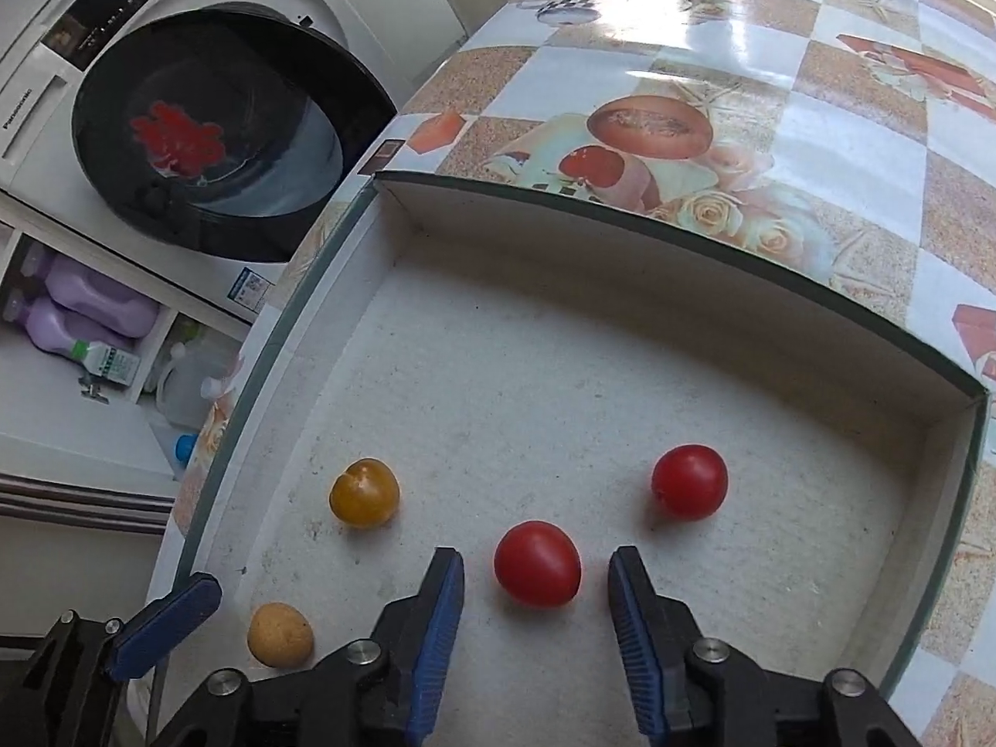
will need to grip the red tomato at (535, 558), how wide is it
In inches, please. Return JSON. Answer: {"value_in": 0.9}
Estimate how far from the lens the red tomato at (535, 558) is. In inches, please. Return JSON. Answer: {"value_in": 4.4}
